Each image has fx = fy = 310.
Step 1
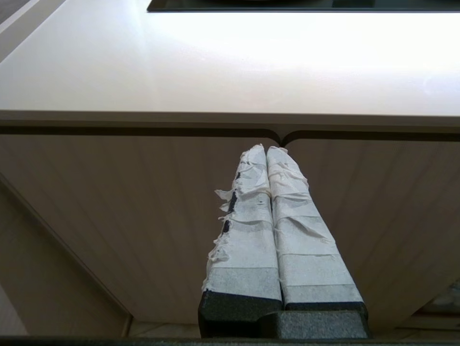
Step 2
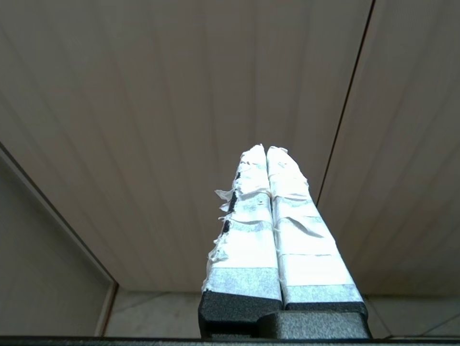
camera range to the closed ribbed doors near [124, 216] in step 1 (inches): 21
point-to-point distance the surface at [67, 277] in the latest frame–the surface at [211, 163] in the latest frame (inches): 17
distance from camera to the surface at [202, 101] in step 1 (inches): 15
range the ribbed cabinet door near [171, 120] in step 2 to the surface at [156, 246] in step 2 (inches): 13
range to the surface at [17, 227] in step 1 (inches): 22
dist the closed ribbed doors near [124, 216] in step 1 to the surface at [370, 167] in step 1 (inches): 15
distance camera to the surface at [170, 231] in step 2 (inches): 21
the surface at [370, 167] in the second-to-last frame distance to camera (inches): 16
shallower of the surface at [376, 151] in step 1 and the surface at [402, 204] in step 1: surface at [376, 151] in step 1
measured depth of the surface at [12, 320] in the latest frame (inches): 19
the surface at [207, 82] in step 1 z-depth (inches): 16
